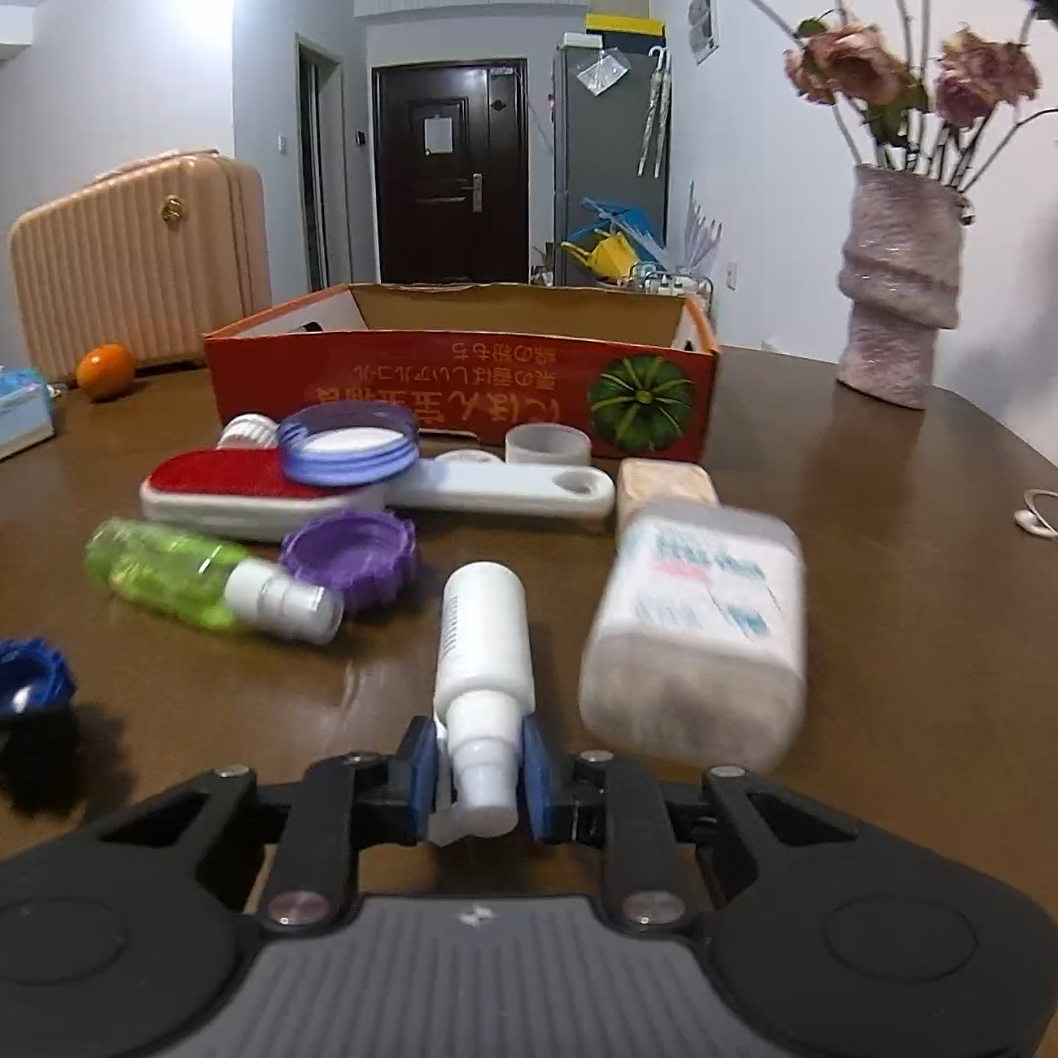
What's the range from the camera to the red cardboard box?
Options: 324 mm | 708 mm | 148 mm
324 mm
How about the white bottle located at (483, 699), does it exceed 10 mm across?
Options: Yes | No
Yes
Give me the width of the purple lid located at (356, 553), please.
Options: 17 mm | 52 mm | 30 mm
52 mm
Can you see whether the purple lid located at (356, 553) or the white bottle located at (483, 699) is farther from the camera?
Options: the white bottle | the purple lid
the purple lid
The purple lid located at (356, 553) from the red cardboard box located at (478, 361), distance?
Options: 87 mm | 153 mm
153 mm
